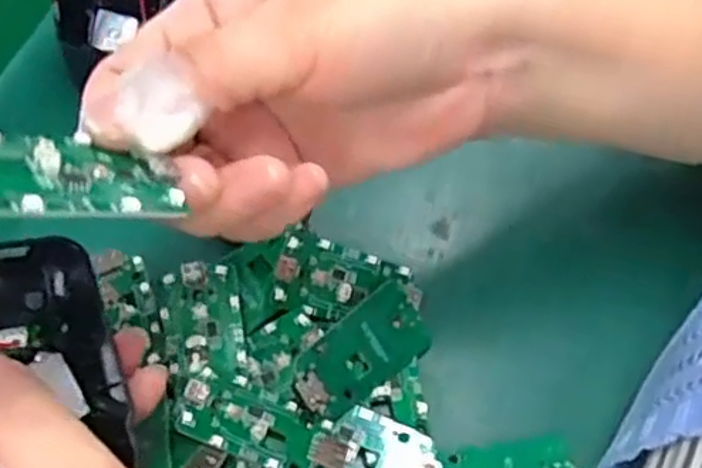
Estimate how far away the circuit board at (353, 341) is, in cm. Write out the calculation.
Endpoints: (297, 404), (416, 304)
Actual size ≈ 6.3 cm
Size in pixels = √((416 - 297)² + (404 - 304)²) = 155 px
Focal length ≈ 820 px
Distance = focal length · actual size / size in pixels = 820 · 6.3 / 155 = 33.3 cm
